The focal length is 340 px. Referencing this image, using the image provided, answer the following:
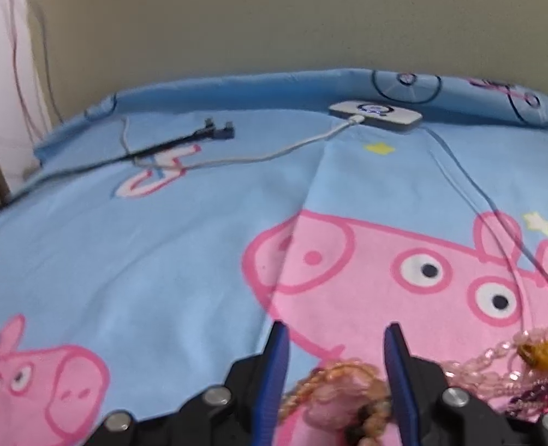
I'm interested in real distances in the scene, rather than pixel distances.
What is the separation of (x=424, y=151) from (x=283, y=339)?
0.797 feet

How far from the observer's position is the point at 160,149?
1.150 feet

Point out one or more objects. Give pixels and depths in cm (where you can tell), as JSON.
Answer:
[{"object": "pig-print sheet", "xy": [123, 259], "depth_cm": 21.1}, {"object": "amber bead bracelet", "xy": [330, 385]}, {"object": "pink bead strand", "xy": [494, 357]}]

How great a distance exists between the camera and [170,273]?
0.194 m

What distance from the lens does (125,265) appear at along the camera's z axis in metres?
0.206

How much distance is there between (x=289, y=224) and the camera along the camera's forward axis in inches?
8.48

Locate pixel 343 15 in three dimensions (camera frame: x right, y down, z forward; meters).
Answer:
(0.068, -0.246, 0.335)

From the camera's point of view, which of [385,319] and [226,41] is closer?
[385,319]

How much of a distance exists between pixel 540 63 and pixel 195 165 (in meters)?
0.416

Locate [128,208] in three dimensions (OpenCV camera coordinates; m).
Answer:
(-0.121, -0.014, 0.261)

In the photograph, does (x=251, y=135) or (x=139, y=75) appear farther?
(x=139, y=75)

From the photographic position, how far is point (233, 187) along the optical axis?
26.2cm

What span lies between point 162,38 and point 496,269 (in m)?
0.474

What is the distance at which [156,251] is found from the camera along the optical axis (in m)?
0.212

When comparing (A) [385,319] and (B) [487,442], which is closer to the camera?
(B) [487,442]

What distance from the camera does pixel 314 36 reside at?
14.21 inches

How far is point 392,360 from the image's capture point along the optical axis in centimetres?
9.3

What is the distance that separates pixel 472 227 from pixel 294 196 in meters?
0.125
